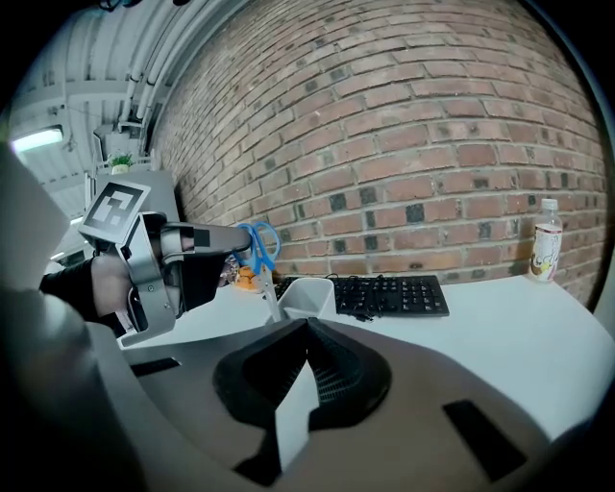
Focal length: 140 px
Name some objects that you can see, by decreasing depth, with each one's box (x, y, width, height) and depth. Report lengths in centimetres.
orange toy: [235, 266, 23, 27]; 47.4 cm
black keyboard: [275, 276, 175, 41]; 23.1 cm

